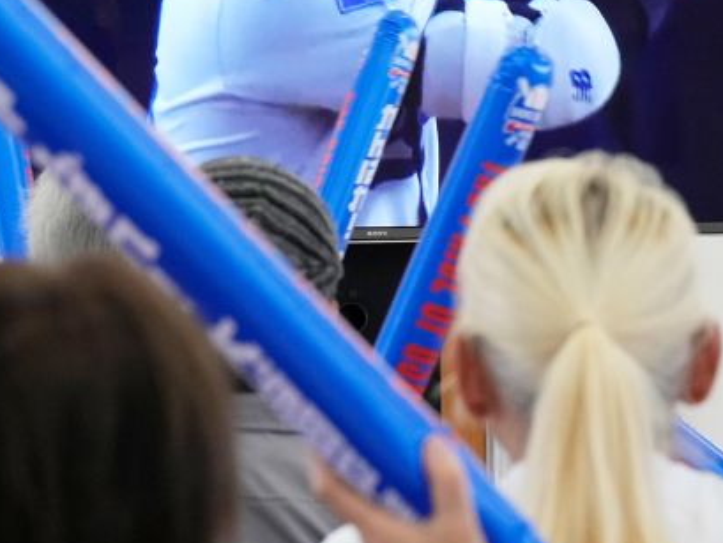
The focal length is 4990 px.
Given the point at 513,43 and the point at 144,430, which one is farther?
the point at 513,43

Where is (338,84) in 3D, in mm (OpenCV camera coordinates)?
(-39, -318, 8464)

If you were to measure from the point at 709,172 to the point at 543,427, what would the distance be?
21.6 feet

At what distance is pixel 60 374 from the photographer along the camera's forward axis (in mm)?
1806

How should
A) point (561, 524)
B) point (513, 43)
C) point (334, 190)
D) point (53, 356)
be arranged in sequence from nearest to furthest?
point (53, 356) → point (561, 524) → point (334, 190) → point (513, 43)

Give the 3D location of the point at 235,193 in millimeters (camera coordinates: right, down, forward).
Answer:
(-113, -70, 4506)

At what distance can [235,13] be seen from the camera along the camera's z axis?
874cm

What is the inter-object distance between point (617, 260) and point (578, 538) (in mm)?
200

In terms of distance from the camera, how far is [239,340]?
1.99 meters

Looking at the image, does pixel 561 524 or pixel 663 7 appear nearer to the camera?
pixel 561 524

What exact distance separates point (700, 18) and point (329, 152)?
3250mm

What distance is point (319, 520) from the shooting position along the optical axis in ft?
14.5

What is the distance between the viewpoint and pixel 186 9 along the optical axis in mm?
8848

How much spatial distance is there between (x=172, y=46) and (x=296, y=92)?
0.46 metres

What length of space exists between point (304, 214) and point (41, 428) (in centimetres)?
275

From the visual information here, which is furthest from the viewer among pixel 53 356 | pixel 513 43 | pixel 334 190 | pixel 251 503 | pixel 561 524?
pixel 513 43

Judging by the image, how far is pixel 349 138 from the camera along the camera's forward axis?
228 inches

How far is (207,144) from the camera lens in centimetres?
856

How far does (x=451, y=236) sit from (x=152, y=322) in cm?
267

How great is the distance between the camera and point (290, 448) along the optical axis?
4.36 m

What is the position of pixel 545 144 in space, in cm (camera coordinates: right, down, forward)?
(34, -23, 920)

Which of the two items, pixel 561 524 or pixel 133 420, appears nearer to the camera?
pixel 133 420

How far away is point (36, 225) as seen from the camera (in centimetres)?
471
